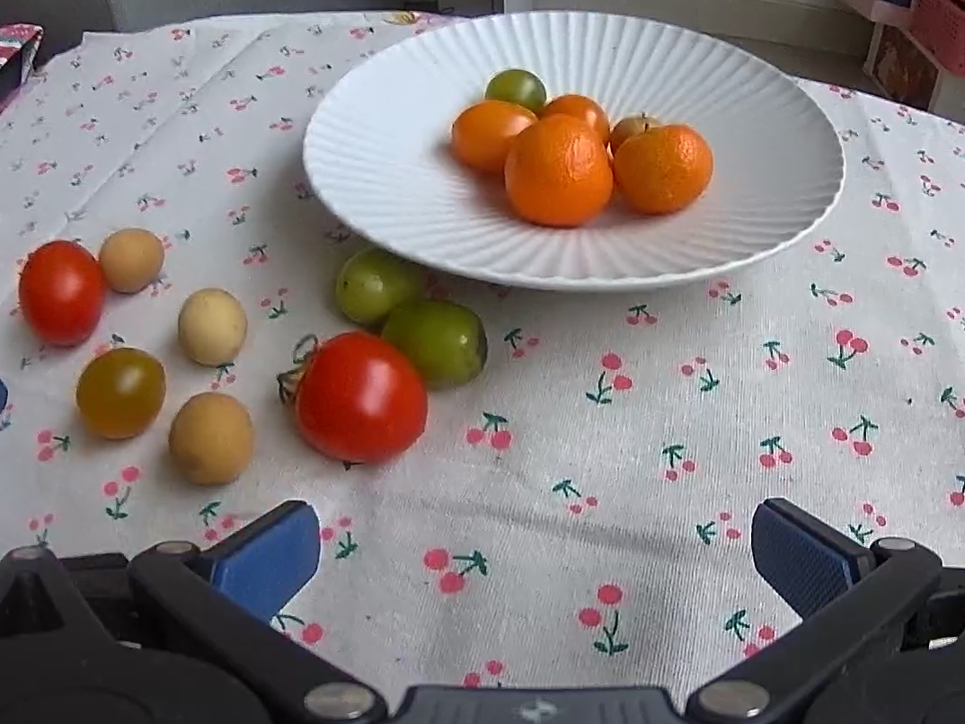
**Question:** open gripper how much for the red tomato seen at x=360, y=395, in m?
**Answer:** ~0.037m

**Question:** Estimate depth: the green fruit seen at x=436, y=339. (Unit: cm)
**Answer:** ~19.8cm

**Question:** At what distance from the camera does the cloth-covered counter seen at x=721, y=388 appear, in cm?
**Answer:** ~20.6cm

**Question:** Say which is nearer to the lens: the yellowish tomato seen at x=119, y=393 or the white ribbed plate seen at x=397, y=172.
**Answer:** The yellowish tomato

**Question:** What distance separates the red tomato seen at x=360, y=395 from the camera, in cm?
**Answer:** ~17.5cm

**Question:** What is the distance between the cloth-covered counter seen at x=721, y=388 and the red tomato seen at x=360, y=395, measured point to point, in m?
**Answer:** ~0.110m

